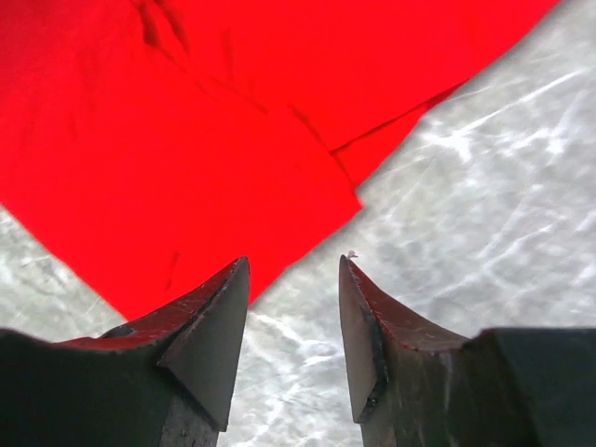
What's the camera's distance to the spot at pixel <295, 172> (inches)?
10.2 in
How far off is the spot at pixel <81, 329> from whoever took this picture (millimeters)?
296 mm
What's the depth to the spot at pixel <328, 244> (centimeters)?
27.7 cm
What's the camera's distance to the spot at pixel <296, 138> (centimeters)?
25.4 cm
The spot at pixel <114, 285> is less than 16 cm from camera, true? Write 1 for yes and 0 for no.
0
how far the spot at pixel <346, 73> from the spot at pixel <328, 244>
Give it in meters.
0.122 m
